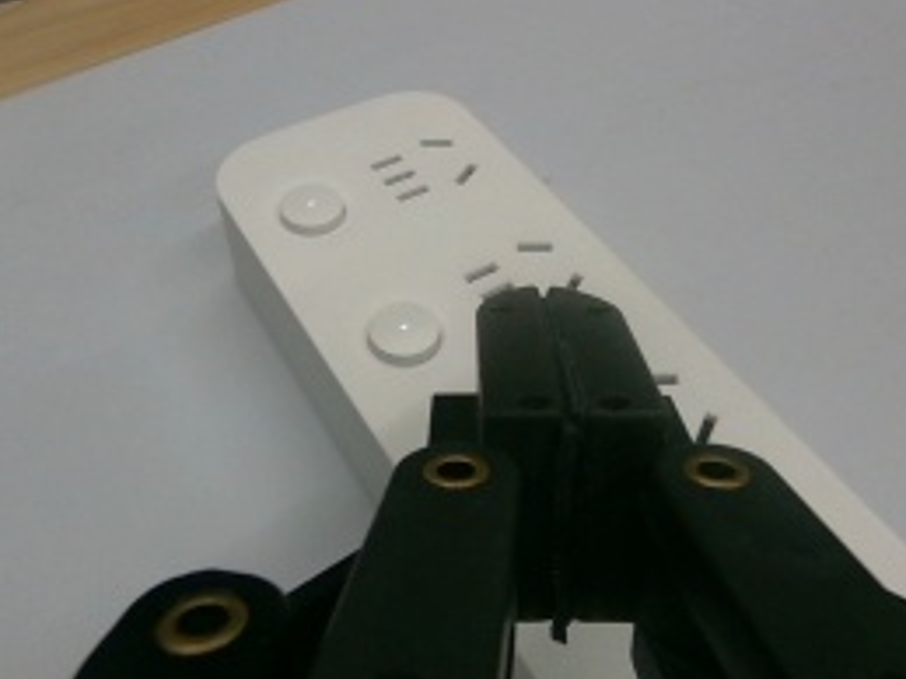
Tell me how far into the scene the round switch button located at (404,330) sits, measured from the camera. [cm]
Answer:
approximately 15.0 cm
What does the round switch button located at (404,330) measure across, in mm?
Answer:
approximately 14 mm
